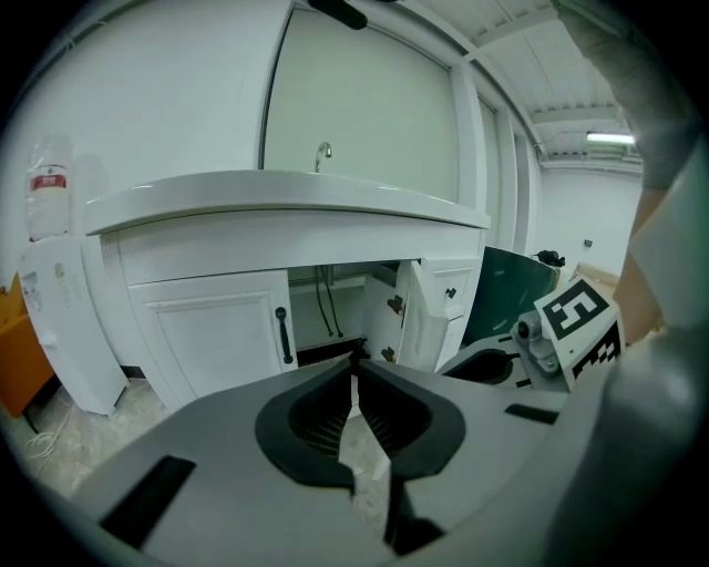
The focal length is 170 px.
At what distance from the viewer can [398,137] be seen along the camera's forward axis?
2.908 feet

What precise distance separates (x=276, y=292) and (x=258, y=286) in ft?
0.103

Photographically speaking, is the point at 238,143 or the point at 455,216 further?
the point at 238,143

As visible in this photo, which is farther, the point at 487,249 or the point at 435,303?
the point at 487,249

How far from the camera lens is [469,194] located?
1.185m

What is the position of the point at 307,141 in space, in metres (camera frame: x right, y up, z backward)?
(-0.241, 0.735, -0.700)

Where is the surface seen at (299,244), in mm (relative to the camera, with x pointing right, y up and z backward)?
(-87, 61, -257)

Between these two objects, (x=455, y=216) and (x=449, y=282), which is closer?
(x=455, y=216)

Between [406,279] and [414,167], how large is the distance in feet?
3.398

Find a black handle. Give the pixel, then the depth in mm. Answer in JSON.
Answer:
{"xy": [284, 334], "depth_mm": 274}

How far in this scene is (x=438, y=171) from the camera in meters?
1.090

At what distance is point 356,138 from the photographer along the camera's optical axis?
0.792 metres

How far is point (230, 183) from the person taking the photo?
0.168m

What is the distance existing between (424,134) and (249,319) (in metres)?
1.539

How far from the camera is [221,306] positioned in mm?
234

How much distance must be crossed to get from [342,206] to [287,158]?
0.735 meters

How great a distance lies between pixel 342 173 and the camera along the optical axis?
827 millimetres

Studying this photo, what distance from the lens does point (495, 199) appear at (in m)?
1.546
